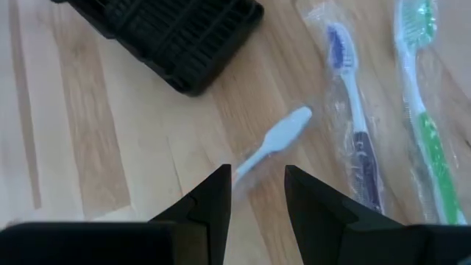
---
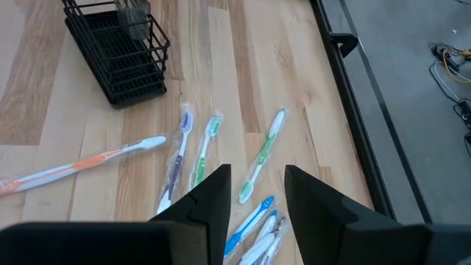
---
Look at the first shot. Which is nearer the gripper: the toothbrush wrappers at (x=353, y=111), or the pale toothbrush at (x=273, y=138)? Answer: Pretty sure it's the pale toothbrush.
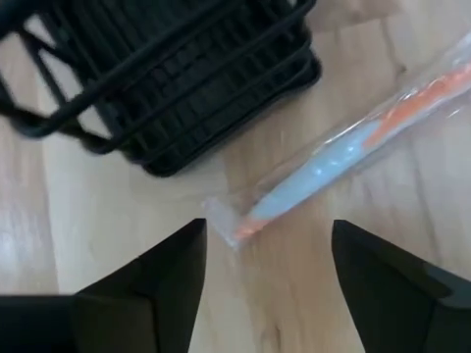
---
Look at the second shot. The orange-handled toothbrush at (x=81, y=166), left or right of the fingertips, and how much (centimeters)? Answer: 19.1 cm to the left, approximately.
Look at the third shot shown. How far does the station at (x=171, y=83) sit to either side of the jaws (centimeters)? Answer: It's 3.9 cm to the left.
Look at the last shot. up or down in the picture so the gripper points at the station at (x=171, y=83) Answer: It has to go up to point at the station at (x=171, y=83).
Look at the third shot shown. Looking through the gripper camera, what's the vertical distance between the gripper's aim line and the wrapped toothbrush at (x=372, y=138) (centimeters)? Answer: Roughly 2.6 cm up.
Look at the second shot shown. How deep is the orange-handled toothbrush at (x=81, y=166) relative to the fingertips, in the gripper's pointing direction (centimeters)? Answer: 14.9 cm forward.
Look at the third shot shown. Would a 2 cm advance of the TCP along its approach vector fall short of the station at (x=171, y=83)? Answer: Yes.
